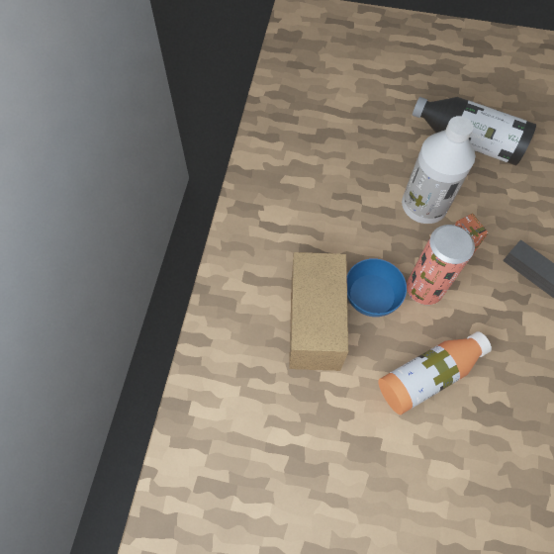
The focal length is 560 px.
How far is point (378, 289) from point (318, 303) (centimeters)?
13.3 cm
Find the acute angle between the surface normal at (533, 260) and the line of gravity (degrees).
0°
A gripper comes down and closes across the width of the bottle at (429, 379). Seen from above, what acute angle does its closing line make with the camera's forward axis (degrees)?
29°
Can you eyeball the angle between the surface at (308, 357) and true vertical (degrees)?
0°
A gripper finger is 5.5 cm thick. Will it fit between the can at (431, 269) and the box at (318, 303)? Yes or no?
yes
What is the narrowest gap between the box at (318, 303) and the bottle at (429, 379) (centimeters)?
4.8 cm
